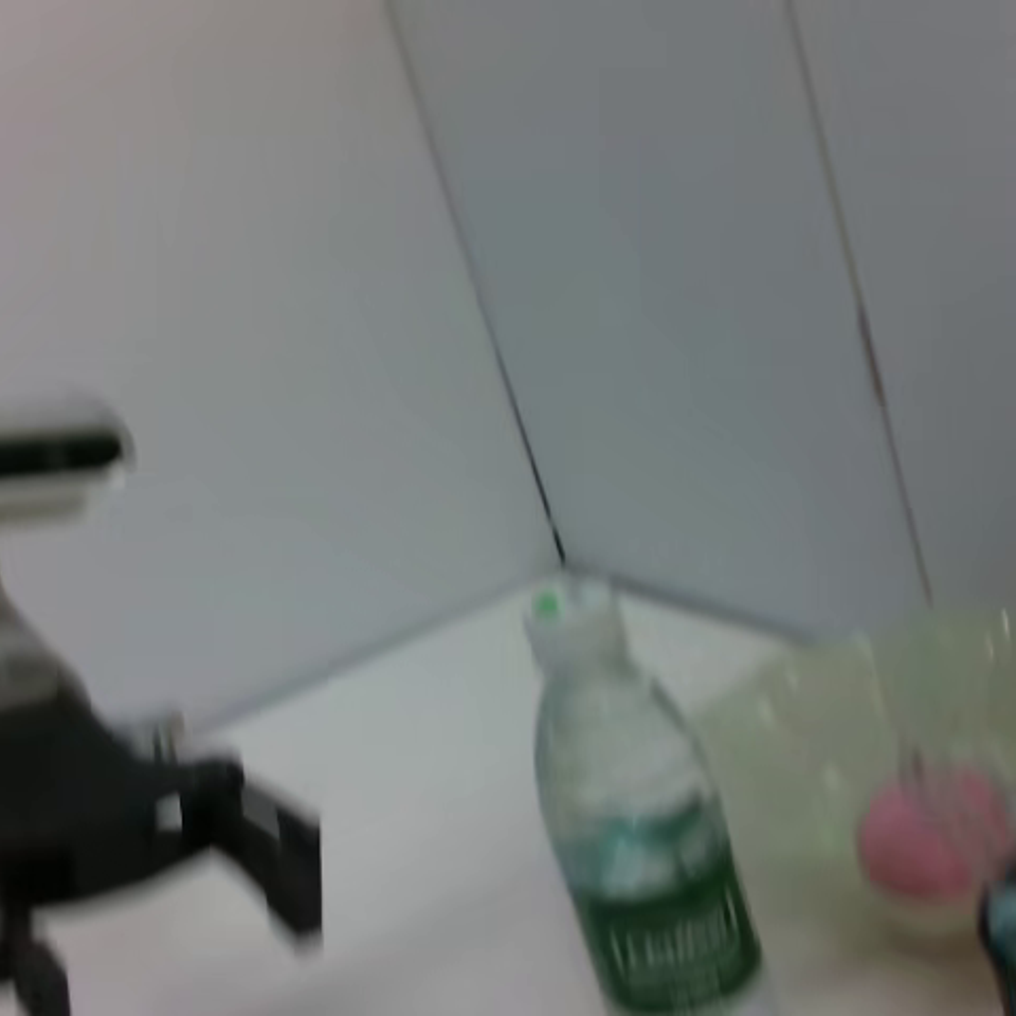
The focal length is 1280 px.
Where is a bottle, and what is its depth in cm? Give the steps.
Location: (636, 824)
Edges: (550, 832), (712, 785)
Size in pixels = sqrt((712 - 550)^2 + (832 - 785)^2) = 169 px
Actual size: about 5.5 cm
Depth = focal length * actual size / size in pixels = 1280 * 5.5 / 169 = 41.7 cm
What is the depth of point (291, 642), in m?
0.909
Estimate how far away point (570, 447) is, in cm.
89.6
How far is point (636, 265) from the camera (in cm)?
73.8
